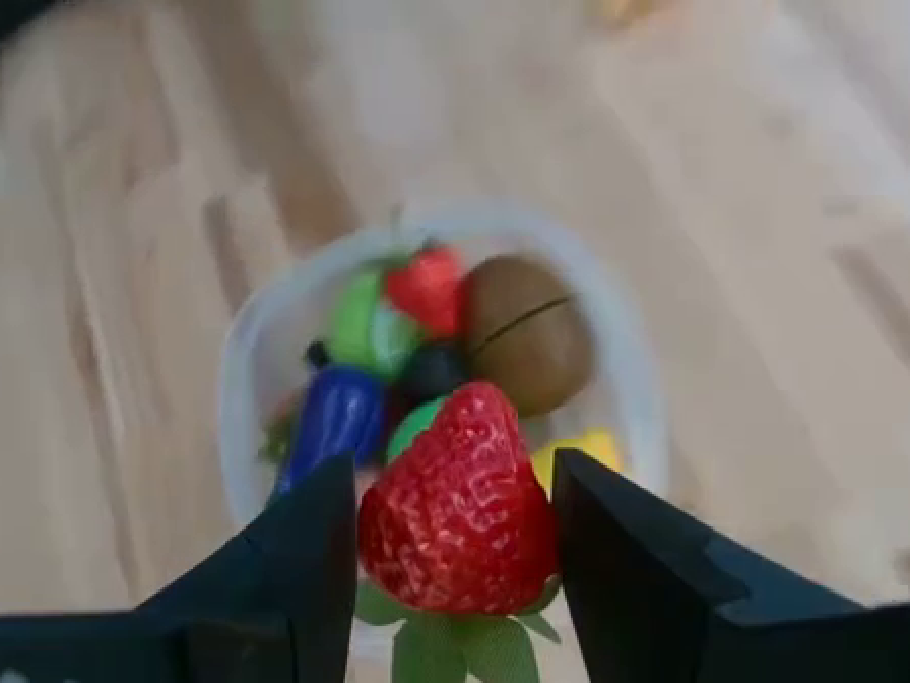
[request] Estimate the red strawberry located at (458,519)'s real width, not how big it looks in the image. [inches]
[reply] 1.1
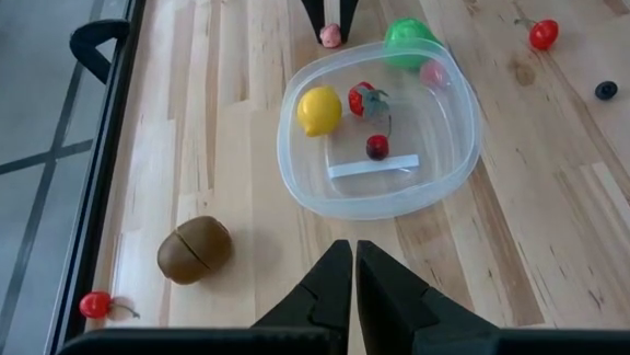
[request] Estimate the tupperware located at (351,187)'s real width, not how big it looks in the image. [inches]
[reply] 8.2
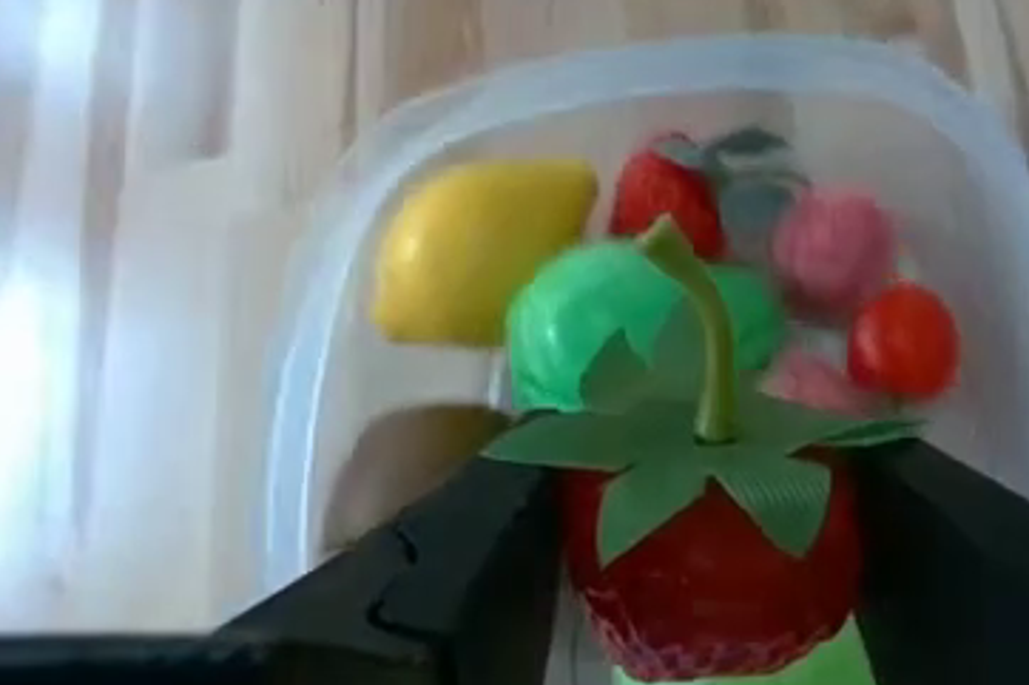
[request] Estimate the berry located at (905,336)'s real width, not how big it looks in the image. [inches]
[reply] 0.9
